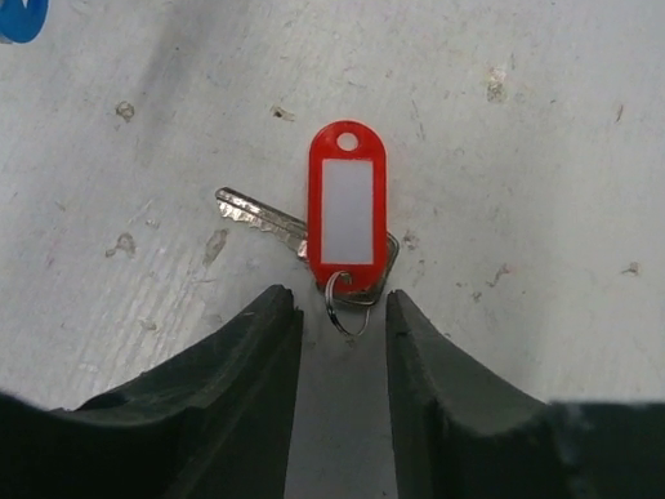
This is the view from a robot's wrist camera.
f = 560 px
What is the Euclidean distance between point <338, 350> and point <486, 337>? I need it in centimeters. -> 4.3
So how far away from us is point <486, 337> in this picture? I need it in centimeters. -> 16.0
how about point <250, 127>, is it farther than 30 cm from the camera
(Y/N) -> N
What's the distance from my viewpoint to point <233, 7>? I need it in centimeters. -> 16.2
distance point <233, 7> and point <357, 491>
I need it in centimeters. -> 14.1
Any idea how far point <496, 187> is from point <245, 332>? I need it in centimeters. -> 9.4
Point <357, 491> or point <245, 332>: which one is nearer the camera? -> point <245, 332>
Can you tell how far point <496, 187> is from the camera? I need it in centimeters. -> 16.5
